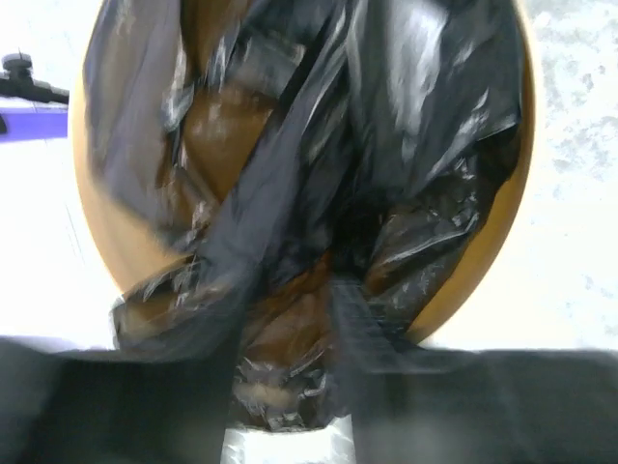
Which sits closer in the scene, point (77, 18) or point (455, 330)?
point (455, 330)

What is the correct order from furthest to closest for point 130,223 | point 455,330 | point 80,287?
point 80,287 > point 455,330 > point 130,223

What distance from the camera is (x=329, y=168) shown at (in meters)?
0.124

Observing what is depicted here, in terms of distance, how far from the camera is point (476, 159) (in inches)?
5.43

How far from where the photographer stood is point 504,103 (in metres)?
0.130

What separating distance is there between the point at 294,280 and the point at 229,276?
0.077 feet

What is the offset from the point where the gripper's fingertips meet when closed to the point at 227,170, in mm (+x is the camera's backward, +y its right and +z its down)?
(-3, -26, -43)

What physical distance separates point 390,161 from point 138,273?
0.171 meters

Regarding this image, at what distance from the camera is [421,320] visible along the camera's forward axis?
15.3cm

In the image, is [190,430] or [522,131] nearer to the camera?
[190,430]

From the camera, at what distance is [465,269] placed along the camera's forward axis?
15.8 cm

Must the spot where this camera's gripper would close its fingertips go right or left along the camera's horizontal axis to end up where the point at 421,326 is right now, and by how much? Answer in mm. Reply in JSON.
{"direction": "right", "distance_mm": 52}

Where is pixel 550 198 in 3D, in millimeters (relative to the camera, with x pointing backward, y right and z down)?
(-339, 220, -32)

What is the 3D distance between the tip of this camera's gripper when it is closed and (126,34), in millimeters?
121

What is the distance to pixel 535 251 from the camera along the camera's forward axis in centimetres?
34.9

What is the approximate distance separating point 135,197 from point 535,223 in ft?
1.107

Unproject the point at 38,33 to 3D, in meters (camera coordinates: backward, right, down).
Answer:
(-0.563, -0.406, -0.302)

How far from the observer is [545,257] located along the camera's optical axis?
347mm

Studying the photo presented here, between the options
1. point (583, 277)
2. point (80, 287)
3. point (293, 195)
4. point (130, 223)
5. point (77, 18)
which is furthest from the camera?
point (80, 287)

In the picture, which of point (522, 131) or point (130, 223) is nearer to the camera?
point (522, 131)

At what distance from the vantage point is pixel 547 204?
1.118 ft

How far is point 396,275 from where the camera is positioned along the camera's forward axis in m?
0.142

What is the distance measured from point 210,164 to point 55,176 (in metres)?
0.565

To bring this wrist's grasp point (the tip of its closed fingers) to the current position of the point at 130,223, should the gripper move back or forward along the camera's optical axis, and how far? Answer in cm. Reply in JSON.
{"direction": "forward", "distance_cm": 8.9}

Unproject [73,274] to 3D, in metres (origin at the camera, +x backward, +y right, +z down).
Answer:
(-0.594, -0.370, 0.063)

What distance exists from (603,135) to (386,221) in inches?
11.77

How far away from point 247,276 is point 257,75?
72mm
